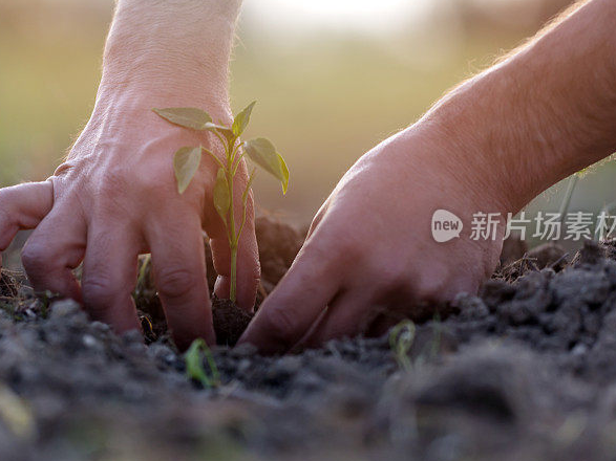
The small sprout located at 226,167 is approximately 0.049 meters in width.
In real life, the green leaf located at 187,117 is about 0.030 meters long.
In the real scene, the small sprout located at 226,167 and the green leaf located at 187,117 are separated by 0.030 meters, point to point.
